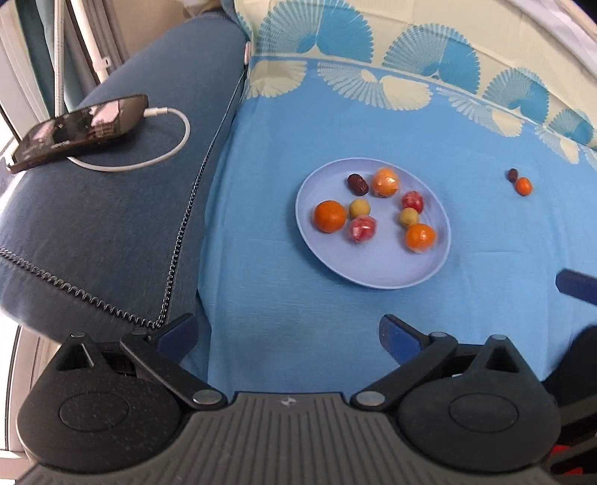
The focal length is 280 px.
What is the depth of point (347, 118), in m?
0.471
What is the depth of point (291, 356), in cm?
26.1
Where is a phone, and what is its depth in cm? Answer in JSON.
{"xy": [73, 133], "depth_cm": 18.5}
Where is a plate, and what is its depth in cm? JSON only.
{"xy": [382, 263], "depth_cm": 31.3}
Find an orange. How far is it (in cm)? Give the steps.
Position in the image: (330, 214)
Edges: (313, 216), (346, 216)
Apparent size = 346 - 313 = 33 px
Actual size ≈ 3.8 cm
Distance from the camera = focal length * actual size / apparent size = 280 * 3.8 / 33 = 32.2 cm
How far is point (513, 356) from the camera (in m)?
0.067
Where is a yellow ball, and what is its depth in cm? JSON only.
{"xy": [359, 207], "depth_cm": 32.9}
